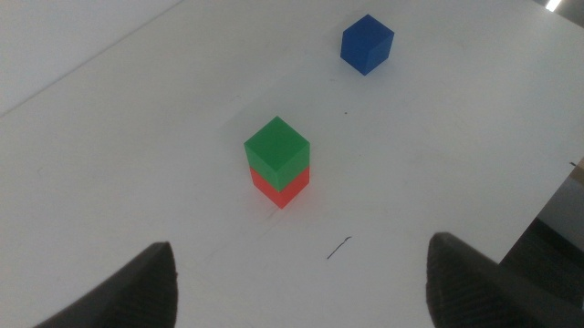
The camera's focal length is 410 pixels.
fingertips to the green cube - 31.2 cm
